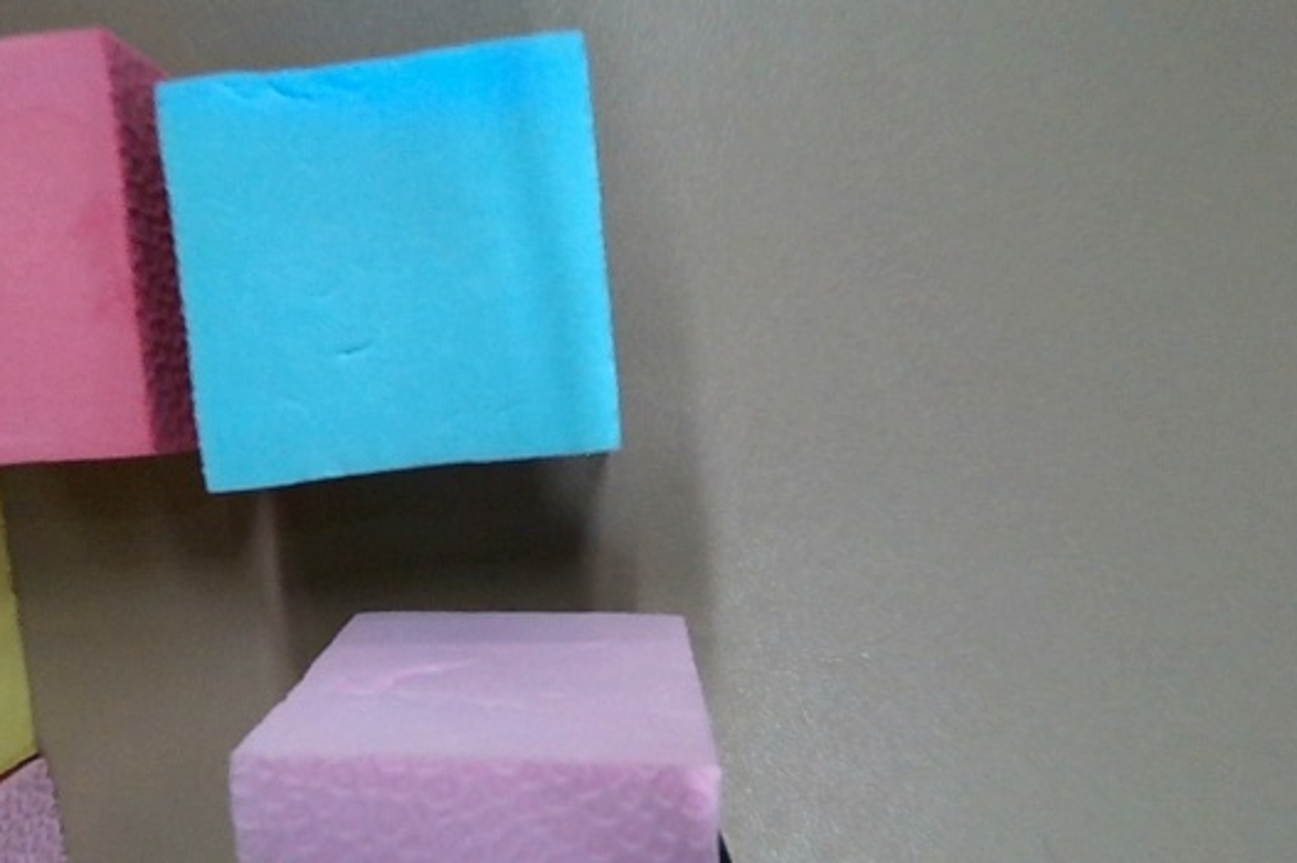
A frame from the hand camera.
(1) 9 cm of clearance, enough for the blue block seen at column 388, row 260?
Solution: yes
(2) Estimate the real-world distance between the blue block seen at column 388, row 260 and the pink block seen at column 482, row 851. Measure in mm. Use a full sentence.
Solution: In the real scene, the blue block seen at column 388, row 260 and the pink block seen at column 482, row 851 are separated by 79 mm, point to point.
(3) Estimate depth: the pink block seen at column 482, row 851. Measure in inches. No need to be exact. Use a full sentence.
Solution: Relative to the camera, the pink block seen at column 482, row 851 sits at a depth of 4 in.
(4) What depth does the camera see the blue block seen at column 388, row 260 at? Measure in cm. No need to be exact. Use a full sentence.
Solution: Measured from the camera, the blue block seen at column 388, row 260 is 13 cm away.
